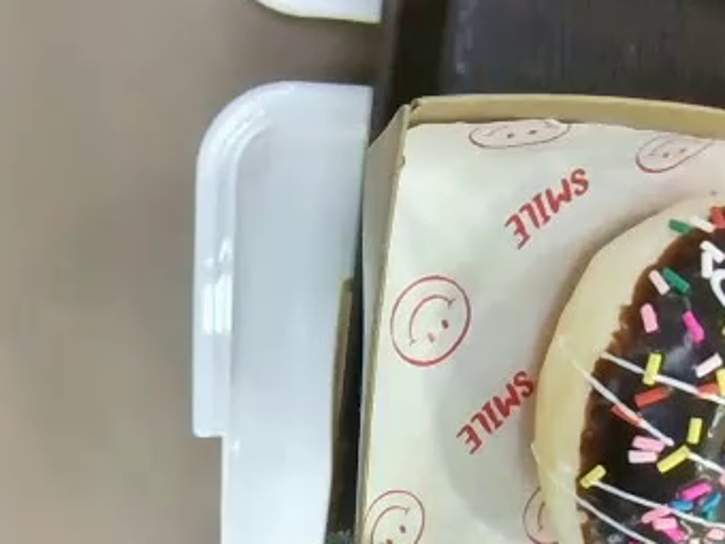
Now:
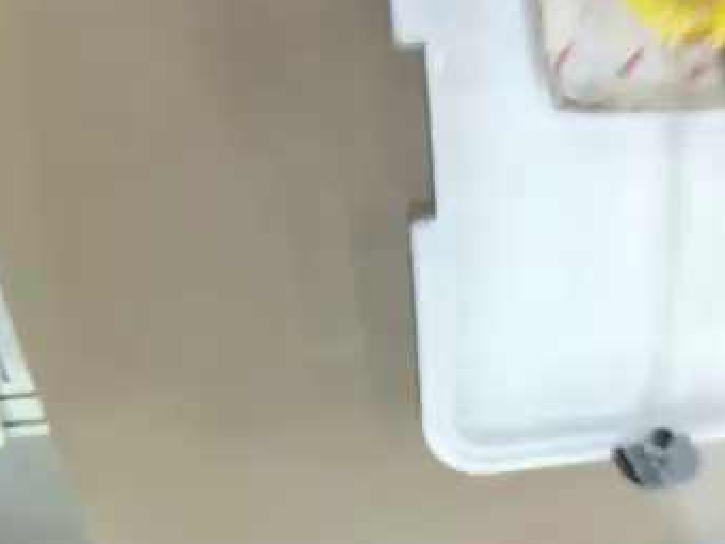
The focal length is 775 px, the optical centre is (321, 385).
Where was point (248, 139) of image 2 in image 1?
[58, 482]
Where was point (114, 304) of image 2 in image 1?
out of view
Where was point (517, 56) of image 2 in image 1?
[317, 445]
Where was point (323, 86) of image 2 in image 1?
[129, 447]
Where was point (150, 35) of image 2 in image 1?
out of view
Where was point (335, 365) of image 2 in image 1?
out of view
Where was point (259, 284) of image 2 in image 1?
out of view
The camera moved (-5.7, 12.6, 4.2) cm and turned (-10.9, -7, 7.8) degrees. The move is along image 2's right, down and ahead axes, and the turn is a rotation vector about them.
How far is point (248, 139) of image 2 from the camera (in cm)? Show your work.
Same point in image 1: (58, 482)
Lens distortion: too large to triangulate
Estimated depth ~ 41.6 cm
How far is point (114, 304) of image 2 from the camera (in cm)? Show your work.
Same point in image 1: out of view, so can't triangulate
Estimated depth ~ 46.8 cm
